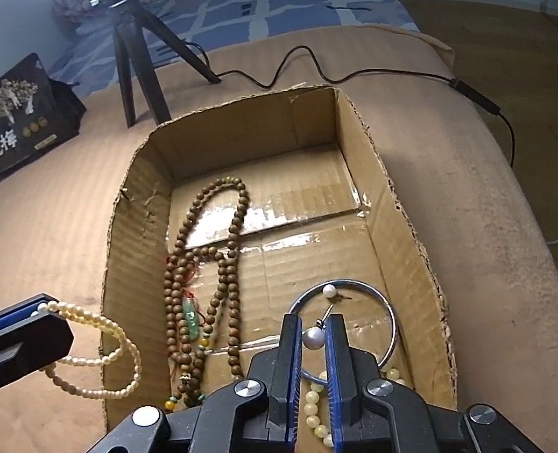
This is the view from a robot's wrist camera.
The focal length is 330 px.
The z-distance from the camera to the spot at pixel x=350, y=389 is 7.6 centimeters.
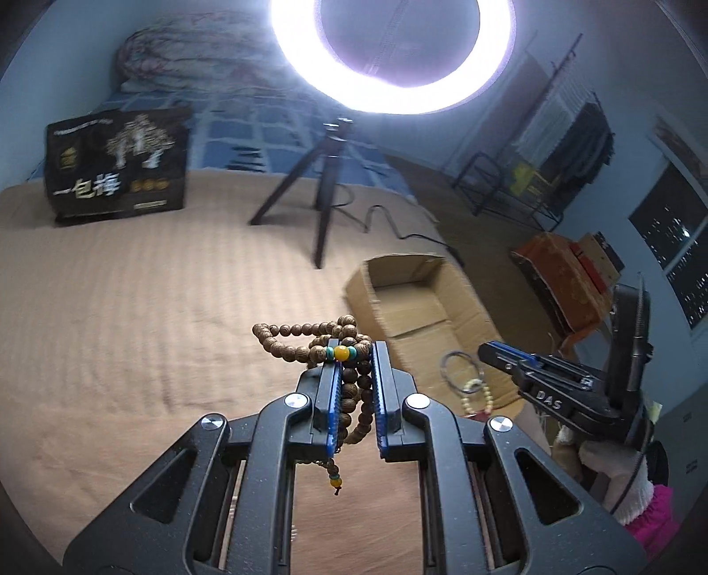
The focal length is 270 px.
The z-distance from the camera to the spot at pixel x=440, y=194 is 170.6 centimeters.
